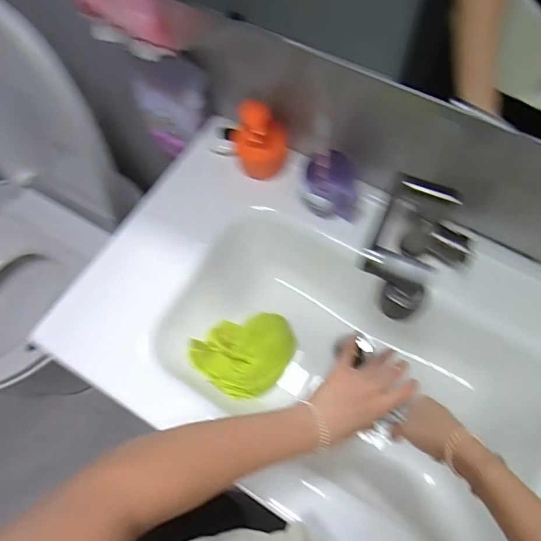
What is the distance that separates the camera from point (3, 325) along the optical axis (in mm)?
1157

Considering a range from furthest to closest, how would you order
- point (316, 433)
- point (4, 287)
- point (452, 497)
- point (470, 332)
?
point (4, 287) > point (470, 332) > point (452, 497) > point (316, 433)

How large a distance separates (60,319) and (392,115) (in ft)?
1.881

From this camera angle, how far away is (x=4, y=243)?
1140mm

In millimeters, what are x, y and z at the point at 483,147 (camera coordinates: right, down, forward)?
(302, -174, 612)

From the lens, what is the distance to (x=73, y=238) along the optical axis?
1.211 metres

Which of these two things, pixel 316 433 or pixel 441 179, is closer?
pixel 316 433

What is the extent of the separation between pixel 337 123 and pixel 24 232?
925 mm

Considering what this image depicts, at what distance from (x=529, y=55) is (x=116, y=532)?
2.624 ft

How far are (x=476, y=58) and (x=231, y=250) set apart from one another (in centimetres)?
46.2

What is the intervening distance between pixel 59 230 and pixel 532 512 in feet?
3.946

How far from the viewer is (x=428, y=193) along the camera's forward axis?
20.84 inches

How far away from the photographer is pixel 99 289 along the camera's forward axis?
665 mm

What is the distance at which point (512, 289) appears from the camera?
2.079 ft

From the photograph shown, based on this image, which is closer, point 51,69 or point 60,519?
point 60,519

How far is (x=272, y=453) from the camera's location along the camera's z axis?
1.408ft

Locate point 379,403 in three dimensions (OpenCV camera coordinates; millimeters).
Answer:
(127, 154, 502)

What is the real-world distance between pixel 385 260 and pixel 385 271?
0.011 meters

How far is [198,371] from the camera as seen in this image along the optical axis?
0.659 m

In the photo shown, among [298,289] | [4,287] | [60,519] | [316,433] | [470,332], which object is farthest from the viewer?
[4,287]

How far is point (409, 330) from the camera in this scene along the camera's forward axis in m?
0.723

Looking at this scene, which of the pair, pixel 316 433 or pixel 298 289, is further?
pixel 298 289

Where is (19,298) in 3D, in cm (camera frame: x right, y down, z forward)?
(-68.3, 7.7, 117.4)
